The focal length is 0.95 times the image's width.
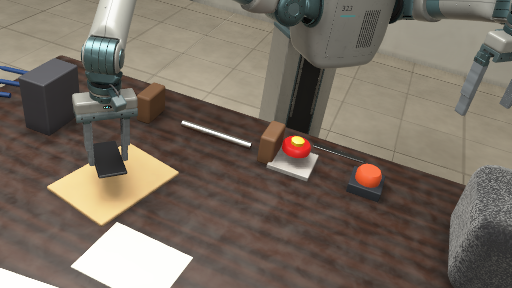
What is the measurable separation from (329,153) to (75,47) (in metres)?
2.50

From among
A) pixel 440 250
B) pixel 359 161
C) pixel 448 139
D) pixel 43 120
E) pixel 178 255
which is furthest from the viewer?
pixel 448 139

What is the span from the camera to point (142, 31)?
12.195ft

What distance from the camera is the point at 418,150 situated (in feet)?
9.54

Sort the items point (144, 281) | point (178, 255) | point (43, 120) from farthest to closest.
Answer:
point (43, 120) > point (178, 255) > point (144, 281)

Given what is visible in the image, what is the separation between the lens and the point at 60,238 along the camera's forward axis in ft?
3.44

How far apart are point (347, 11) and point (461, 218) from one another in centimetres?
68.9

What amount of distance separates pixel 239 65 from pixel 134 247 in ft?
8.40

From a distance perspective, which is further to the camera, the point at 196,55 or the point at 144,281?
the point at 196,55

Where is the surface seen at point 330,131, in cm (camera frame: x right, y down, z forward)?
(45.1, -7.6, 294.2)

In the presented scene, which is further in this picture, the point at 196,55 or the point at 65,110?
the point at 196,55

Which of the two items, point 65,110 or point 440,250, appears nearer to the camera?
point 440,250

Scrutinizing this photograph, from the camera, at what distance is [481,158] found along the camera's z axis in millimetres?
2937

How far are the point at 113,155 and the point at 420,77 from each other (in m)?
3.11

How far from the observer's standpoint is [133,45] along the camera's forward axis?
3503 mm

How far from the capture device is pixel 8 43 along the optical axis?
326.2 cm

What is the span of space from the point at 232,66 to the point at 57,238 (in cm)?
253.7

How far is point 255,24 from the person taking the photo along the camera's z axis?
13.630ft

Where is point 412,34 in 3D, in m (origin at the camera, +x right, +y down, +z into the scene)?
(1.243, -0.870, 3.863)

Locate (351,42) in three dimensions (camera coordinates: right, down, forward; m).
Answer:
(0.299, -0.318, 1.525)

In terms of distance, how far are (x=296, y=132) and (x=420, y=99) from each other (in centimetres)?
221.6

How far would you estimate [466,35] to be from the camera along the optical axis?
3726 millimetres

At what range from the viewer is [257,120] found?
154.4 centimetres
